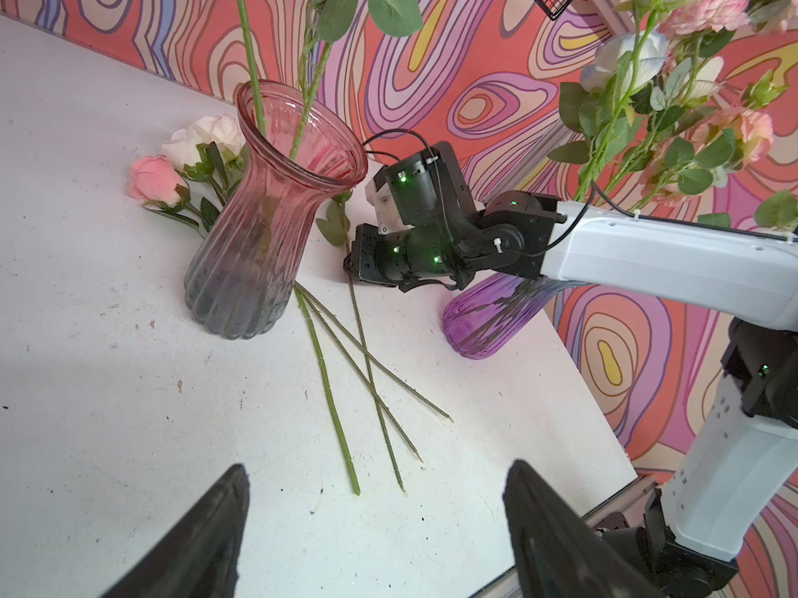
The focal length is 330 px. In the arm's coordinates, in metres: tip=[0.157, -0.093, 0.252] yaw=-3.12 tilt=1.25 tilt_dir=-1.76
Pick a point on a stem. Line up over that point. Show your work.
Stem: at (329, 412)
Where the gripper would land: (192, 566)
Offset right in the image ≈ 0.100 m
Offset up in the image ≈ 0.131 m
Image right, in the arm's axes = (cos(yaw), sin(yaw)) = (cos(-3.12), sin(-3.12)) = (-1.000, -0.022)
Image up, in the arm's axes = (-sin(yaw), cos(yaw)) = (0.022, -1.000)
Move = offset right × image right + offset up × image up = 0.100 × (-1.000, -0.022) + 0.131 × (0.022, -1.000) = (-0.097, -0.133) m
Goal = tip + move = (0.157, -0.093) + (-0.097, -0.133) = (0.060, -0.226) m
Distance to move = √((-0.097)² + (-0.133)²) = 0.165 m
Lined up before moving (within 0.02 m)? 0.165 ≥ 0.02, so no
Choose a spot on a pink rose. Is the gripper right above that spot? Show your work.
Pink rose: at (153, 177)
Where the gripper would land: (192, 566)
Offset right in the image ≈ -0.149 m
Offset up in the image ≈ 0.309 m
Image right, in the arm's axes = (cos(yaw), sin(yaw)) = (cos(-3.12), sin(-3.12)) = (-1.000, -0.022)
Image up, in the arm's axes = (-sin(yaw), cos(yaw)) = (0.022, -1.000)
Move = offset right × image right + offset up × image up = -0.149 × (-1.000, -0.022) + 0.309 × (0.022, -1.000) = (0.156, -0.306) m
Goal = tip + move = (0.157, -0.093) + (0.156, -0.306) = (0.313, -0.399) m
Distance to move = √(0.156² + (-0.306)²) = 0.343 m
Lined up (within 0.02 m)? 0.343 ≥ 0.02, so no
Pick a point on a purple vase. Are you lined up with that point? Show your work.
Purple vase: at (493, 310)
Where the gripper would land: (192, 566)
Offset right in the image ≈ 0.310 m
Offset up in the image ≈ 0.291 m
Image right, in the arm's axes = (cos(yaw), sin(yaw)) = (cos(-3.12), sin(-3.12)) = (-1.000, -0.022)
Image up, in the arm's axes = (-sin(yaw), cos(yaw)) = (0.022, -1.000)
Move = offset right × image right + offset up × image up = 0.310 × (-1.000, -0.022) + 0.291 × (0.022, -1.000) = (-0.304, -0.298) m
Goal = tip + move = (0.157, -0.093) + (-0.304, -0.298) = (-0.147, -0.391) m
Distance to move = √((-0.304)² + (-0.298)²) = 0.426 m
Lined up (within 0.02 m)? 0.426 ≥ 0.02, so no
